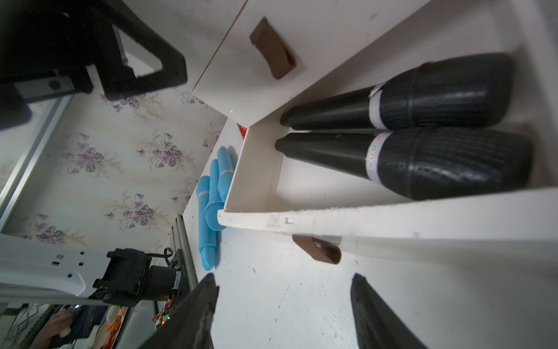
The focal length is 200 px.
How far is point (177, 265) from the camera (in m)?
0.474
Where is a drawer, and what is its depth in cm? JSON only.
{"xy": [324, 30], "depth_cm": 13.0}
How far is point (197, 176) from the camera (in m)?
0.726
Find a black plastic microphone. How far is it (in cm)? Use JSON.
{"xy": [446, 161], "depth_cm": 10.1}
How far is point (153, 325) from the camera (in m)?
0.474
